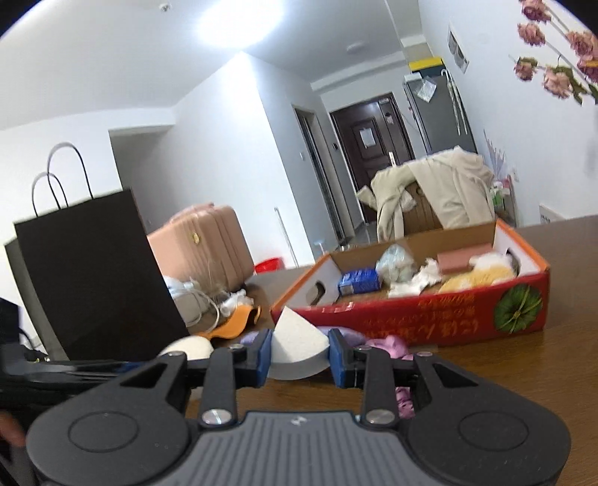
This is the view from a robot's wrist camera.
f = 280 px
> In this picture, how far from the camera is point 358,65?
3.52m
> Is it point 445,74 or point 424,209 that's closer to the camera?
Point 424,209
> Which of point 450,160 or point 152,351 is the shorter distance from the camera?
Point 152,351
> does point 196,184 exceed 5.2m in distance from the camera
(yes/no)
No
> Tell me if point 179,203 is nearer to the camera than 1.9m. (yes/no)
No
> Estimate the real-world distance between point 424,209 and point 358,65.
3.96m
